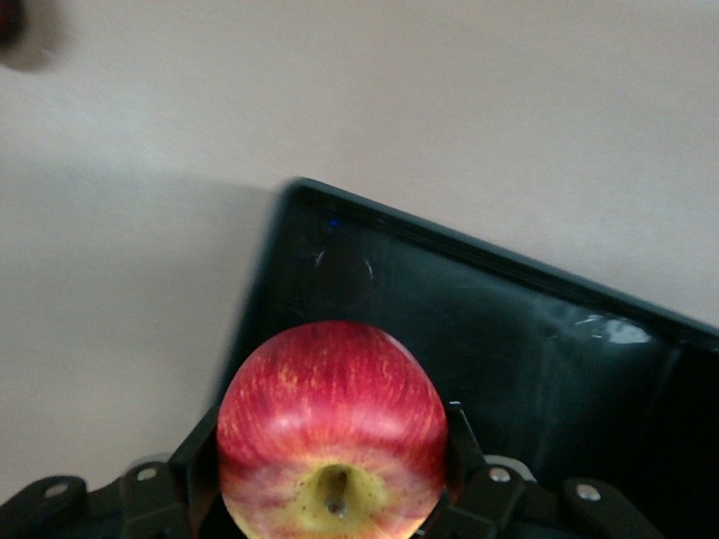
the glossy black box at (540, 358) vs the apple at (333, 421) farther: the glossy black box
distance camera to the point at (666, 377): 33.3cm
3D dist the apple at (333, 421) to the glossy black box at (540, 358): 25.3cm
the point at (543, 472) z distance from camera: 34.3cm
the point at (661, 295) camera depth: 32.6cm
range to the point at (501, 361): 32.7cm
range to the point at (62, 429): 32.5cm
